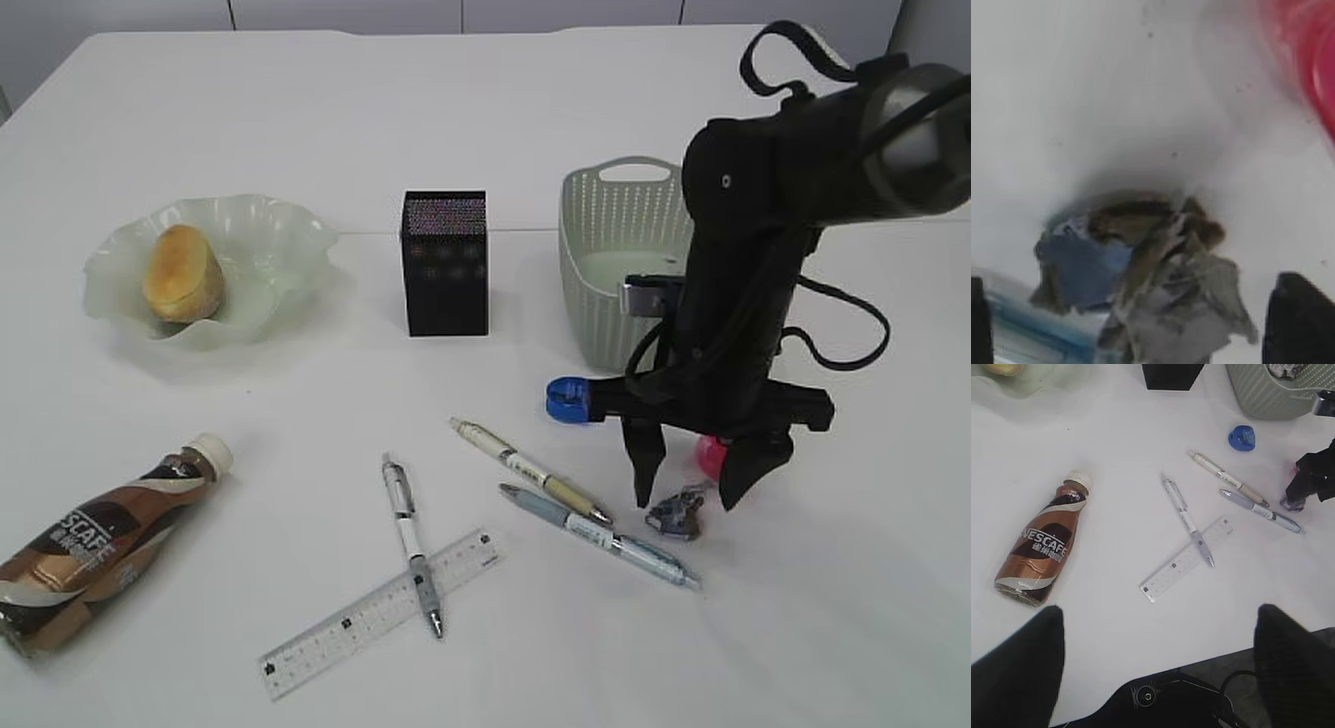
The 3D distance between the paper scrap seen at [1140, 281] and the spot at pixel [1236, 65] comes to 46 mm.
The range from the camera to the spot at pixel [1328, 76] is 92 mm.
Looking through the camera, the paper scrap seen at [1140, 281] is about 120 mm away.
